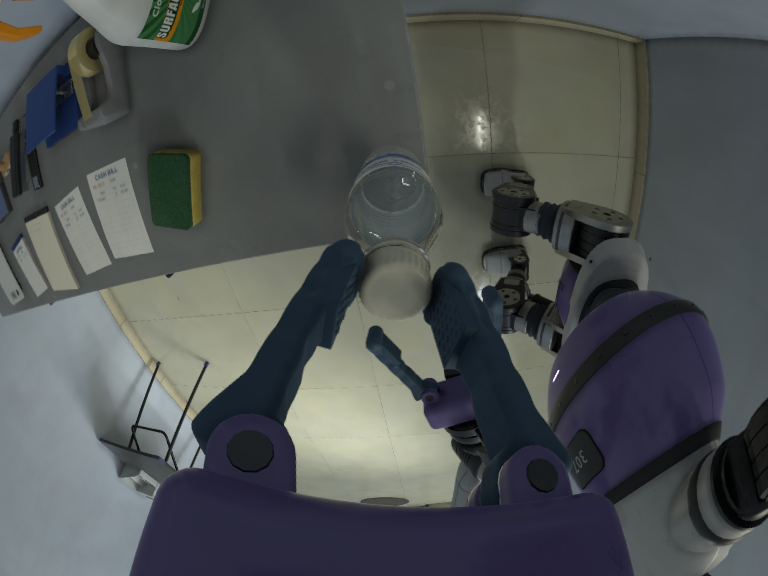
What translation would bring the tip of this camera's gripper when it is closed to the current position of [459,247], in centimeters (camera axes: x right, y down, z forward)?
(30.4, -16.3, 110.4)

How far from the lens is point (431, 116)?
0.96 metres

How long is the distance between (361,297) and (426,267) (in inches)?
1.17

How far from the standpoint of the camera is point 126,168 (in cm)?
30.1

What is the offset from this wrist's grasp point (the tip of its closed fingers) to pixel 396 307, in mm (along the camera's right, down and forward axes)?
(0, 11, -5)

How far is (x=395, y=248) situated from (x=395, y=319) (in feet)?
0.10

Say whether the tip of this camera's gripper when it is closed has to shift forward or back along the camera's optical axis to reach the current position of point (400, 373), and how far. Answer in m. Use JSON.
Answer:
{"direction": "forward", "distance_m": 0.164}

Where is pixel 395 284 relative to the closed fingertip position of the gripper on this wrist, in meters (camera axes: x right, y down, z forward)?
(0.000, 0.002, -0.011)

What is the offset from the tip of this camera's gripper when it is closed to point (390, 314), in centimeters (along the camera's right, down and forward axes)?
(-0.2, 1.4, -0.3)

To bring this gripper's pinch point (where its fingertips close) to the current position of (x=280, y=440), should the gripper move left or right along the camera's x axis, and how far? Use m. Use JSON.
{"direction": "left", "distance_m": 0.025}

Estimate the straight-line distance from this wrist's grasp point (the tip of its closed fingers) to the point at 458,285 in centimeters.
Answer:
2.9

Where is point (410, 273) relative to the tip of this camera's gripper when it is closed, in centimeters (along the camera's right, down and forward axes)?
(0.6, -0.3, -1.5)

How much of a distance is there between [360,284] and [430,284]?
2.8cm

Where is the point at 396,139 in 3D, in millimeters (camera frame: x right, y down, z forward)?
(13, -154, 298)

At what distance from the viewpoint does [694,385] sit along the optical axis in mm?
253

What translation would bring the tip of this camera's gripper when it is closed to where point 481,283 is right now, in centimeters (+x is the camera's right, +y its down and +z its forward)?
(42.7, -1.7, 119.6)

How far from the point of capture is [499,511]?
0.04 m

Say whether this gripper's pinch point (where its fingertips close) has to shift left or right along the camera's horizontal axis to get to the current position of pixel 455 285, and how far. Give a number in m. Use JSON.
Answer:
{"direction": "right", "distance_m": 0.023}

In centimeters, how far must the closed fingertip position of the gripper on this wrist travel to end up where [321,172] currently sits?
23.2

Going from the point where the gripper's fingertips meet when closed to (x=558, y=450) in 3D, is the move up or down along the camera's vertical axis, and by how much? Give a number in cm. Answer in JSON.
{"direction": "down", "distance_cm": 4.6}
